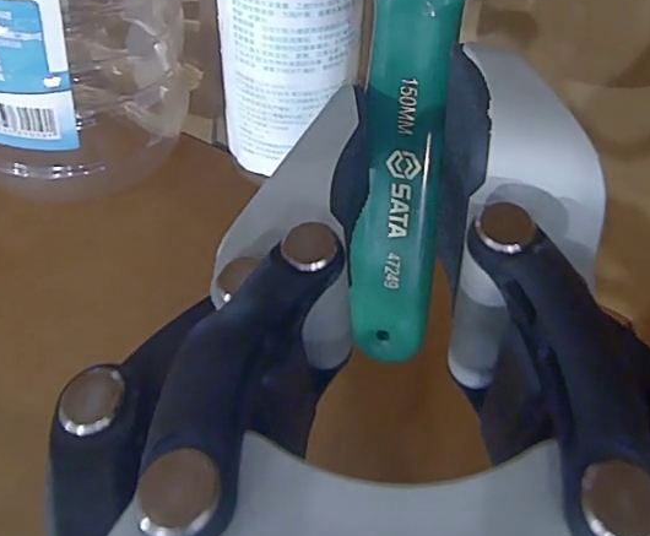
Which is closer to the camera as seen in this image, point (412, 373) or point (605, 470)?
point (605, 470)

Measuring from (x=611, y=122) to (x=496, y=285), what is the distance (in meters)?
0.096

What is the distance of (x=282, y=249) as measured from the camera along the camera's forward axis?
0.287ft

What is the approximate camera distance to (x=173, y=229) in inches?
8.06

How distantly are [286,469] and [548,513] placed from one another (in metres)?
0.027

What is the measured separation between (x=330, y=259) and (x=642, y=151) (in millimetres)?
116

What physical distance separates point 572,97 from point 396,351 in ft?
0.268

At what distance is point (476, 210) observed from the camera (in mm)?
95

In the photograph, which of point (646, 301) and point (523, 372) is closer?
point (523, 372)

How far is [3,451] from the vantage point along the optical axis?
0.168 m

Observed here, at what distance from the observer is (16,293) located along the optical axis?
0.617ft

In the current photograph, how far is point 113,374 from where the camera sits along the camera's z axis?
8.4 cm

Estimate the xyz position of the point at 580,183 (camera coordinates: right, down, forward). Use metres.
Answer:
(0.039, -0.012, 0.089)

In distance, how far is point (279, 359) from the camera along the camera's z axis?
0.275ft

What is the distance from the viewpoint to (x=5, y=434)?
0.170 m

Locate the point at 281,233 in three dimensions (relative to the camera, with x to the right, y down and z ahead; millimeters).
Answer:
(-7, -5, 94)

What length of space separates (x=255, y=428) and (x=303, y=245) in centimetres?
2.4

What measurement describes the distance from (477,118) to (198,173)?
139 millimetres

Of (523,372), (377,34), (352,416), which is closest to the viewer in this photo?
(523,372)

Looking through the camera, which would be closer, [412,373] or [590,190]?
[590,190]

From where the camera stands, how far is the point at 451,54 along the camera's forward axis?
10.8 cm

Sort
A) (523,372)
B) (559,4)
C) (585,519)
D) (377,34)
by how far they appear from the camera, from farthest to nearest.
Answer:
(559,4), (377,34), (523,372), (585,519)

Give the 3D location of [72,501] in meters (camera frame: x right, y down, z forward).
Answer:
(-0.027, 0.024, 0.075)
